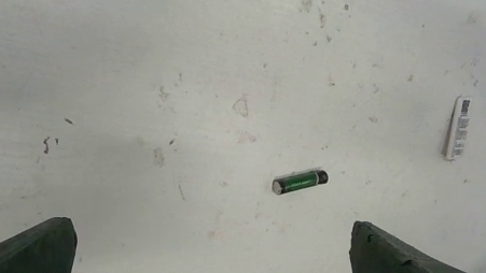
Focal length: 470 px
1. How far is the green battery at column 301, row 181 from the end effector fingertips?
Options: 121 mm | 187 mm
187 mm
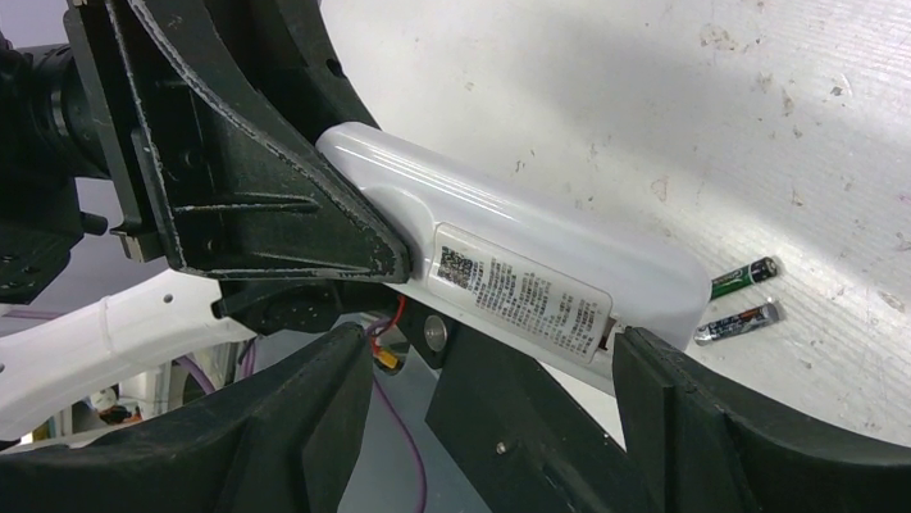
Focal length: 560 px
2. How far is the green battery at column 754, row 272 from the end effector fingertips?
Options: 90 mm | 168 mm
168 mm
